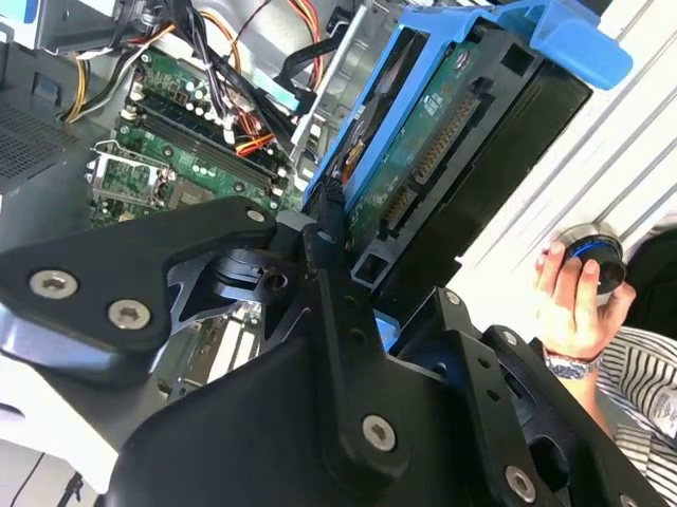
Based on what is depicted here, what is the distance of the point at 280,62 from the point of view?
0.380m

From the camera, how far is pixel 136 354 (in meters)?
0.062

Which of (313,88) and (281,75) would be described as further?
(313,88)

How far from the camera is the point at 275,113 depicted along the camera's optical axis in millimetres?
327

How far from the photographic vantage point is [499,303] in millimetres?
516

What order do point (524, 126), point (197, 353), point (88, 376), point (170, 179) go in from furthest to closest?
point (197, 353), point (170, 179), point (524, 126), point (88, 376)

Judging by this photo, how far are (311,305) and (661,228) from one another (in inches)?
31.61

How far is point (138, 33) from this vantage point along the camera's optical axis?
329 millimetres

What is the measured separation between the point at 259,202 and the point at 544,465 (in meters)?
0.378

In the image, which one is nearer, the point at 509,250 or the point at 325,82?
the point at 325,82

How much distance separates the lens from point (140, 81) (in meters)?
0.374

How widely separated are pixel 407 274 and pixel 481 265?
1.296ft

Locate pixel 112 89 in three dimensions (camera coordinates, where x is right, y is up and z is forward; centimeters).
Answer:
(-20.2, 14.7, 37.6)

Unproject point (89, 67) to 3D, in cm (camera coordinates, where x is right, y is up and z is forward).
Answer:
(-21.0, 15.7, 35.3)

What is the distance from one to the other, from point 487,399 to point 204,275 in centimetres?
6.9

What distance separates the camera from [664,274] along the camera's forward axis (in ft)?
2.219

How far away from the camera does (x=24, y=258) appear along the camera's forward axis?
0.213ft

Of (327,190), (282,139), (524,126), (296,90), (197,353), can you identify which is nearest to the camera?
(524,126)

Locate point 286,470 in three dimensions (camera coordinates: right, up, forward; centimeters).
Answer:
(-0.7, -3.1, 5.8)

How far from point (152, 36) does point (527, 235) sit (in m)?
0.415

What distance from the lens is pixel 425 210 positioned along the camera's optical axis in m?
0.115

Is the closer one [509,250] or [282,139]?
[282,139]

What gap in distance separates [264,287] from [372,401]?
50mm
